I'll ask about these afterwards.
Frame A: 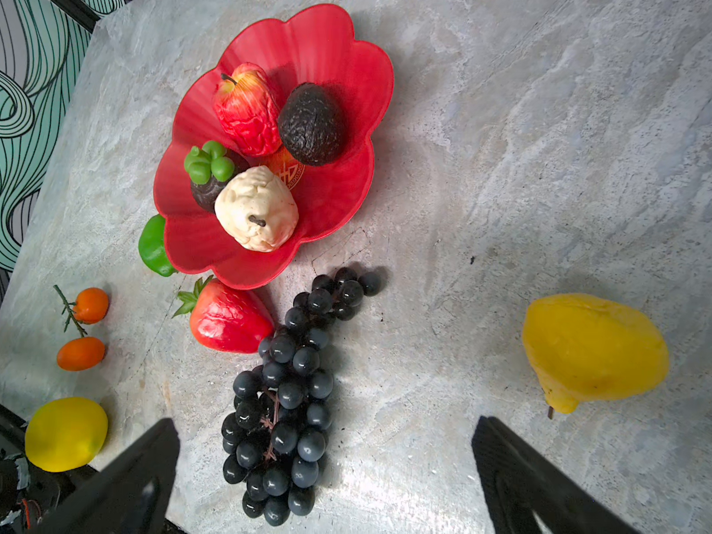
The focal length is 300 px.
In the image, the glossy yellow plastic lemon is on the right.
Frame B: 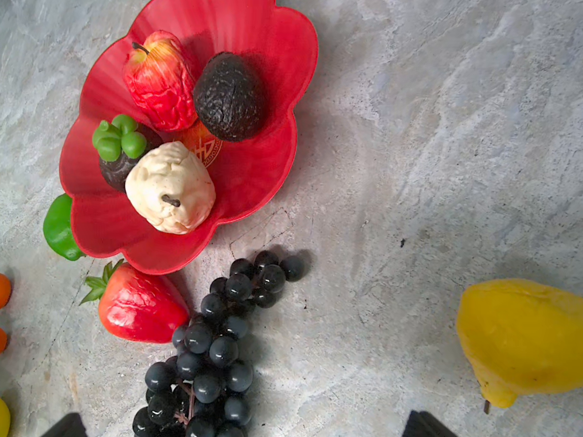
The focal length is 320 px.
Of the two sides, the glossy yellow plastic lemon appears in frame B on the right.
